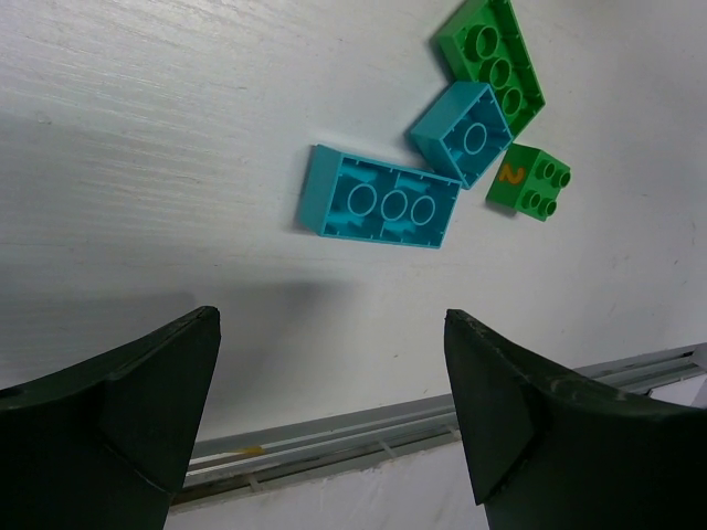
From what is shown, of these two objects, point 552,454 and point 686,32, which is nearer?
point 552,454

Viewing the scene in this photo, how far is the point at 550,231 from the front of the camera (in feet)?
0.91

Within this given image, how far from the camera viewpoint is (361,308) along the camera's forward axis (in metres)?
0.22

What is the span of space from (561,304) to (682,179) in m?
0.15

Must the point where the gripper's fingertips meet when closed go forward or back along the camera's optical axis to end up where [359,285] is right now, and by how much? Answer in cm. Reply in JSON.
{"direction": "forward", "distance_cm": 6.2}

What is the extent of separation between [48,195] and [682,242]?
1.572ft

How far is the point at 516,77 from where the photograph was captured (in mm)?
200

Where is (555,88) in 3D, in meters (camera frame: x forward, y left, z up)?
(0.227, -0.111, 0.095)

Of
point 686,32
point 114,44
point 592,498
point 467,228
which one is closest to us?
point 592,498

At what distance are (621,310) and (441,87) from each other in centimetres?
30.6

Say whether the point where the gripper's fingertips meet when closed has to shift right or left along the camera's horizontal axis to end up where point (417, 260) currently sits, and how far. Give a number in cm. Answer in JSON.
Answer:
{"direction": "right", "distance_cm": 4.2}

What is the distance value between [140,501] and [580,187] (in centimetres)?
28.5

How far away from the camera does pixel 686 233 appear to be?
39.0cm

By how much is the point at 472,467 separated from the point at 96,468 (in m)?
0.09

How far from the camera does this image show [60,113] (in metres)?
0.12

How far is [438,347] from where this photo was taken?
26.4 centimetres

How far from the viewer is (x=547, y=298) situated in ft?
1.01

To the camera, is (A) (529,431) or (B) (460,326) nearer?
(A) (529,431)

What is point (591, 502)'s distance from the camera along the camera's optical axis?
0.06m

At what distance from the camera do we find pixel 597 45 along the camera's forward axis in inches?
9.05

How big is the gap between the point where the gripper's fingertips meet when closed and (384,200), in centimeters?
5.4

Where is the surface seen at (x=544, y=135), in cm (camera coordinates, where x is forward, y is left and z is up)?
(23.7, -10.9, 7.4)

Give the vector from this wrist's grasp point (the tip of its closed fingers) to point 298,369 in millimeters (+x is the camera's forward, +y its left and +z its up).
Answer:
(63, 17, -32)

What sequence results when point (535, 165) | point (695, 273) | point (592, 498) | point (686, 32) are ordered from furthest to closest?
point (695, 273)
point (686, 32)
point (535, 165)
point (592, 498)

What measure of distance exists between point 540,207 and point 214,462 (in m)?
0.21

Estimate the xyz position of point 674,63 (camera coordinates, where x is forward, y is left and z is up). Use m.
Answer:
(0.273, -0.209, 0.131)
